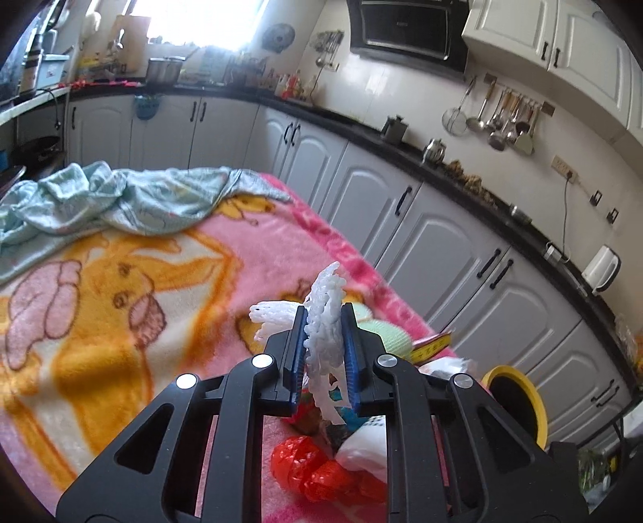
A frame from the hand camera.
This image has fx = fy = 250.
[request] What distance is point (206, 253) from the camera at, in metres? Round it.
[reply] I'd estimate 0.35 metres.
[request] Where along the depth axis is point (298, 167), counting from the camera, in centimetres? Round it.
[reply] 130 centimetres, roughly.
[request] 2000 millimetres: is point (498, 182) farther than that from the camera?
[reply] No.
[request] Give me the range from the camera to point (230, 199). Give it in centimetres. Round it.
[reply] 51 centimetres or so.
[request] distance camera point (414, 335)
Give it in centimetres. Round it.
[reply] About 37 centimetres from the camera.
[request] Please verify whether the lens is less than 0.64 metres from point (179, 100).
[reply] No.
